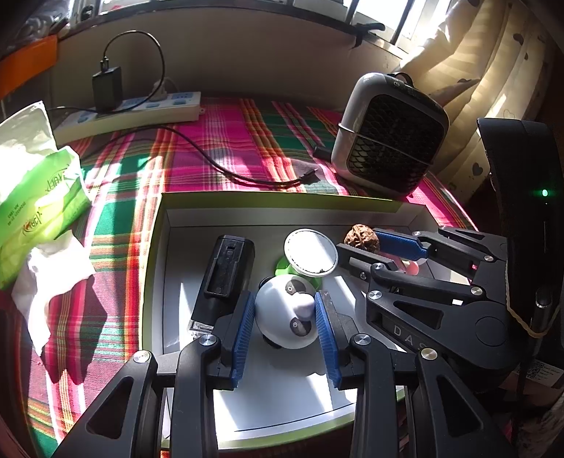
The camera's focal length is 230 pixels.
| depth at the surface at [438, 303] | 3.4 inches |
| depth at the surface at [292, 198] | 6.4 inches |
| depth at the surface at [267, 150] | 10.2 inches |
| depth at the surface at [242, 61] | 14.3 inches |
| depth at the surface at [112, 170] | 7.3 inches |
